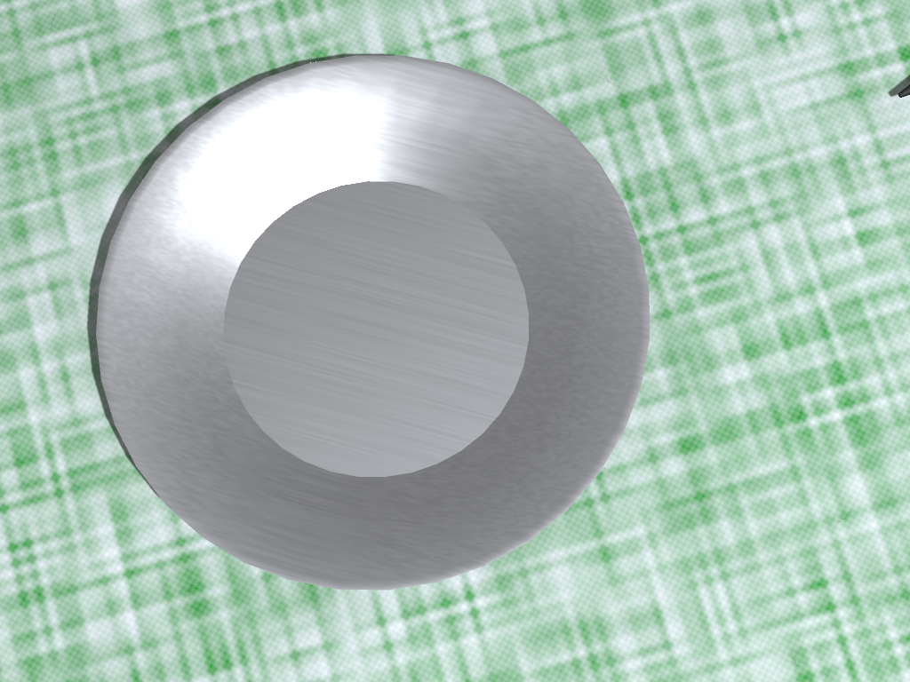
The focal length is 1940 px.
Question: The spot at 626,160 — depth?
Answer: 65.6 cm

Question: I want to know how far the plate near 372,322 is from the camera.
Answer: 64.1 cm

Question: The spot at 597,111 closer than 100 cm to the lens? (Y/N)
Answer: Y

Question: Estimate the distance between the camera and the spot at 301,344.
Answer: 64.0 cm

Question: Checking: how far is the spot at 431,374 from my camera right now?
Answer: 63.6 cm

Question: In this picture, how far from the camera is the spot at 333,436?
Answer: 63.2 cm

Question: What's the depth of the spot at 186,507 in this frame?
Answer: 61.2 cm

